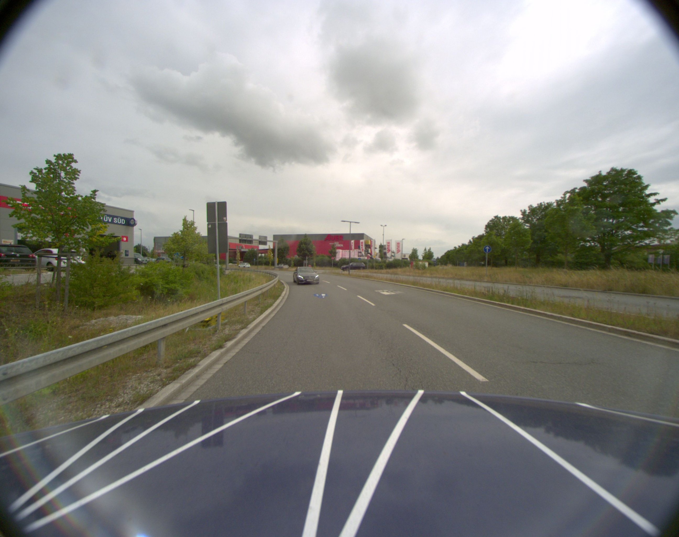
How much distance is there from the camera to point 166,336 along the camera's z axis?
3.81m

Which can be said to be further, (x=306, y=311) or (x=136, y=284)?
(x=136, y=284)

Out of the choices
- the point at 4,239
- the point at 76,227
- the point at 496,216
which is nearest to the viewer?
the point at 76,227

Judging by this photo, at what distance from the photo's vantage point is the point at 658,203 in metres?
24.0

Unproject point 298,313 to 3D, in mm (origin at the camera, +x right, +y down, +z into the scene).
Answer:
(-1535, 1524, 8668)

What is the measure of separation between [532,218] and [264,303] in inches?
1949

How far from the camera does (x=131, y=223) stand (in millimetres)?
30218

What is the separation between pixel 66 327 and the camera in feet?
23.8

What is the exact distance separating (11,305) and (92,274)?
204 centimetres

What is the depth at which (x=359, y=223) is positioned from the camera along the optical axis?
100 ft

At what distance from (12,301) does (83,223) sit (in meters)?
3.23

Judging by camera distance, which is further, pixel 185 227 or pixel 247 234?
pixel 247 234

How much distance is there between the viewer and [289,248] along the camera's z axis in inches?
3096

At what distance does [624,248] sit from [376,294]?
29531 mm

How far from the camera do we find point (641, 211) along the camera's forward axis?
23.2m

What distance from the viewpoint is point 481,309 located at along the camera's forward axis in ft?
26.3

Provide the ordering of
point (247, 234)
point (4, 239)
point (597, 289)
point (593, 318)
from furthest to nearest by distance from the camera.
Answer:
point (247, 234), point (4, 239), point (597, 289), point (593, 318)

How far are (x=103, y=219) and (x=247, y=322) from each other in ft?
24.7

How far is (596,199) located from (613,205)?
1750 millimetres

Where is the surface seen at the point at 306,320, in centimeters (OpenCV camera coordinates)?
(-109, 156, 752)

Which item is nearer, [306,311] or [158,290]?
[306,311]

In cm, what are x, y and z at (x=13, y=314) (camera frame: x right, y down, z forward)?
(-992, 131, 723)

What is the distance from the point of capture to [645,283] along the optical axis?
36.5 feet
